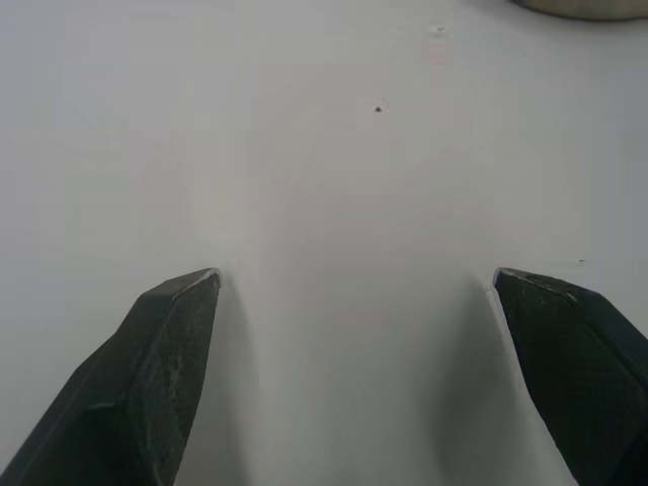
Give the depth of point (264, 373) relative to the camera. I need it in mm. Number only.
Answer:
97
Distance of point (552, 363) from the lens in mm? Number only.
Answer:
76
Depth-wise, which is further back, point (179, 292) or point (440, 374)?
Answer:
point (440, 374)
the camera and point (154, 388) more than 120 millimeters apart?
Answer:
no
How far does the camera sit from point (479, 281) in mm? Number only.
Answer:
106
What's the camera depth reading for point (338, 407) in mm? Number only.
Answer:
95
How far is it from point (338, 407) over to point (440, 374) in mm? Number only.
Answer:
26
